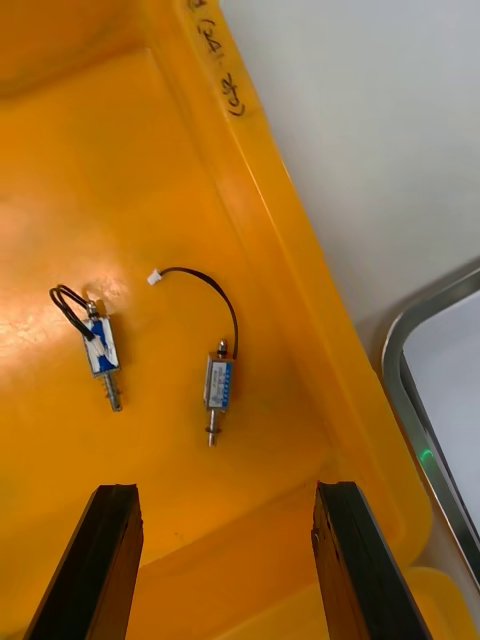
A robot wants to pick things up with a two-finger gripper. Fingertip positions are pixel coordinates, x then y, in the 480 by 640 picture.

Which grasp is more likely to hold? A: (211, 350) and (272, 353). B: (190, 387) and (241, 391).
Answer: B

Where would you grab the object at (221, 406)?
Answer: [[184, 390], [245, 395]]

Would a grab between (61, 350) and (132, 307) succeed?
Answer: Yes

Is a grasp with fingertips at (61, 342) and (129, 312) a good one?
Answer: Yes

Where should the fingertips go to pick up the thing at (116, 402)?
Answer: [[72, 369], [141, 336]]

